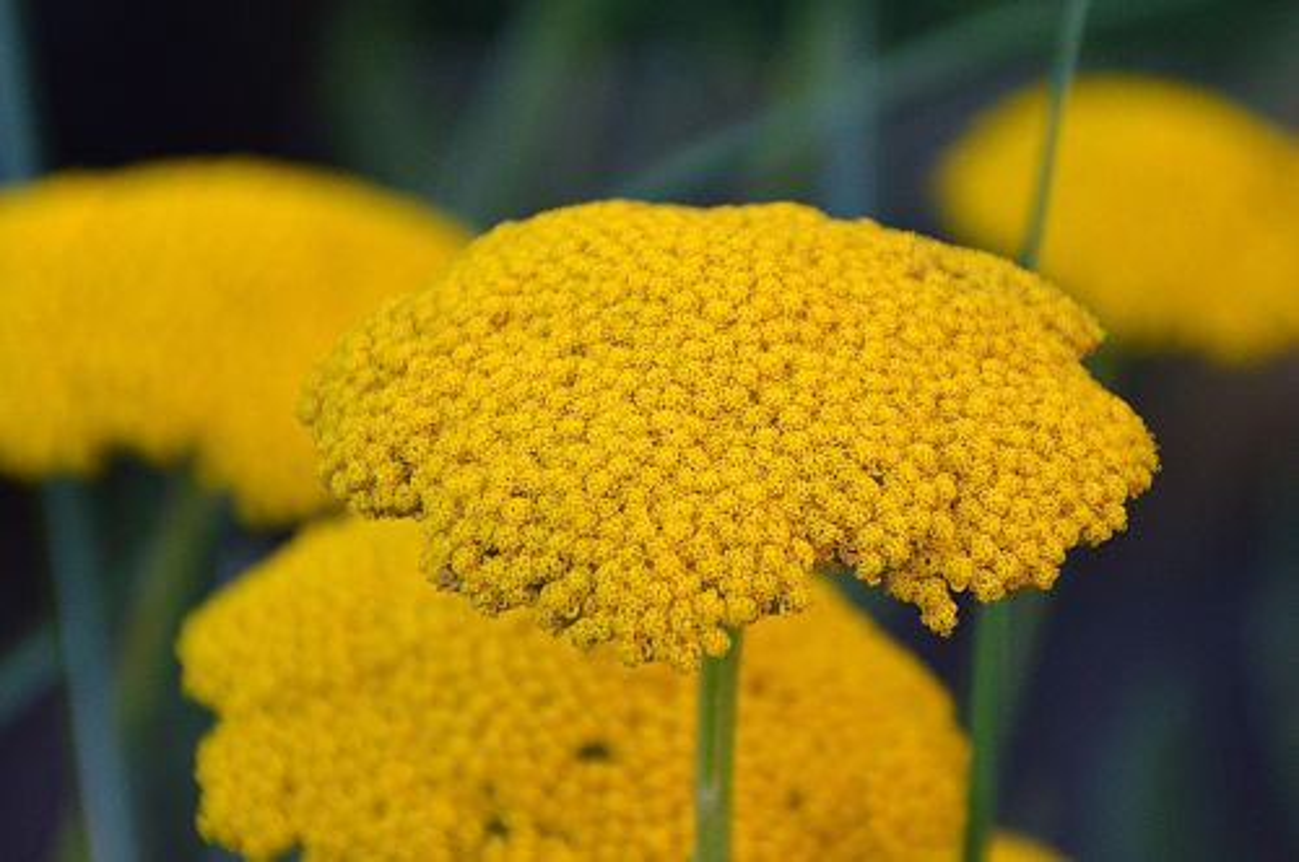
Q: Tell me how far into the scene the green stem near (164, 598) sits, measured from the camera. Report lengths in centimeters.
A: 49 cm
